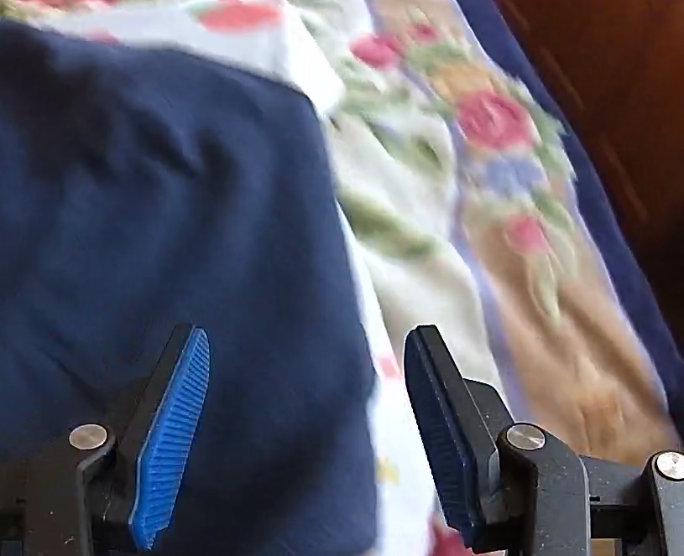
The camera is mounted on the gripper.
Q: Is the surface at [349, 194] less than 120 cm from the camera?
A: Yes.
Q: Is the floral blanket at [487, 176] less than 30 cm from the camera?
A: No.
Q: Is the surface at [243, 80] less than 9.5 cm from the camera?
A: No.
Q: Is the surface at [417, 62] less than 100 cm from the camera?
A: Yes.
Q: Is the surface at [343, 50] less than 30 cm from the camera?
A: No.
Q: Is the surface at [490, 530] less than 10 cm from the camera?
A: Yes.
